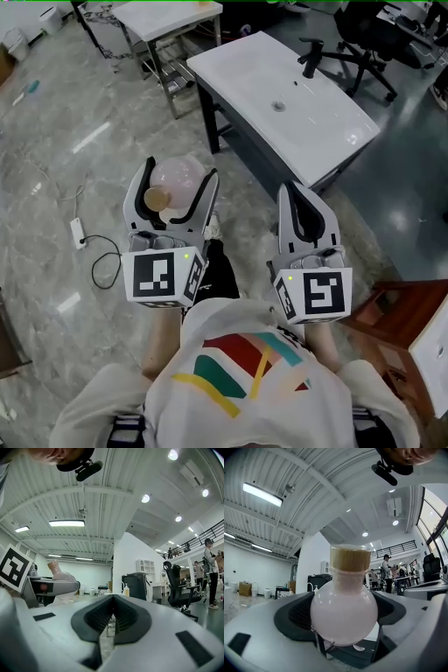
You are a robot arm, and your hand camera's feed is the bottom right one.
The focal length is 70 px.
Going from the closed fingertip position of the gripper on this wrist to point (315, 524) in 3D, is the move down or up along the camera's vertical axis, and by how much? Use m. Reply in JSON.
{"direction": "up", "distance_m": 1.108}

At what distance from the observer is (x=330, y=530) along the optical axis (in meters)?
6.324

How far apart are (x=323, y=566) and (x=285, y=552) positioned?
2.714 m

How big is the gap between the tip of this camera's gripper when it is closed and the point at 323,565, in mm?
3140

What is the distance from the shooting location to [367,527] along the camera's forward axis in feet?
19.158

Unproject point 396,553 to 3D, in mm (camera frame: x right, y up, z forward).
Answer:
(5527, 590, 4564)

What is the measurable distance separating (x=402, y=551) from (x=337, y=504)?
6.667 metres

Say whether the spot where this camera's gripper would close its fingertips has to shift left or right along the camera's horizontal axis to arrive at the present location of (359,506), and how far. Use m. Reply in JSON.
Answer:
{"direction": "right", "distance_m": 1.689}

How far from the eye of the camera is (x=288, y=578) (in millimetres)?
3944

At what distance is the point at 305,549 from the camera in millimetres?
1925

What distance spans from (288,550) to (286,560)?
1.177 meters

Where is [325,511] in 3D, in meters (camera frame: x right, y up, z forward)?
(-0.289, 1.245, 1.488)

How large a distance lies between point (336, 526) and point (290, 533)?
15.997 ft

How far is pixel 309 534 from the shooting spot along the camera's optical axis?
6.878ft

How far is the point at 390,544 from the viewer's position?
17.047ft

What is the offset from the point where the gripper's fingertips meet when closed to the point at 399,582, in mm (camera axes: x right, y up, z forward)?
(2139, -726, 1518)

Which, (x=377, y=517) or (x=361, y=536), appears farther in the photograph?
(x=361, y=536)

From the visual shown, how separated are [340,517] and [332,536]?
7.897 feet

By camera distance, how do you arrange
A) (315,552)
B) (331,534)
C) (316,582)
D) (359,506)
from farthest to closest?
1. (331,534)
2. (359,506)
3. (315,552)
4. (316,582)

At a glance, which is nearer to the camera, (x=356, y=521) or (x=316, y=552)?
(x=316, y=552)

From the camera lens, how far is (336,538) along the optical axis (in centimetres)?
747.3

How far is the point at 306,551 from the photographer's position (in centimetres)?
192.7

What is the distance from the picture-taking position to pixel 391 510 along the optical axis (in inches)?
118.90

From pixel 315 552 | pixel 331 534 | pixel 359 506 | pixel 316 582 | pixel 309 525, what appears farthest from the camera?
pixel 331 534

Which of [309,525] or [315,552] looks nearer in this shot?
[309,525]

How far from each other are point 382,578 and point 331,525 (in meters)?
5.902

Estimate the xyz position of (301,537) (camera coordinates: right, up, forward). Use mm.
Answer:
(-1269, 819, 2251)
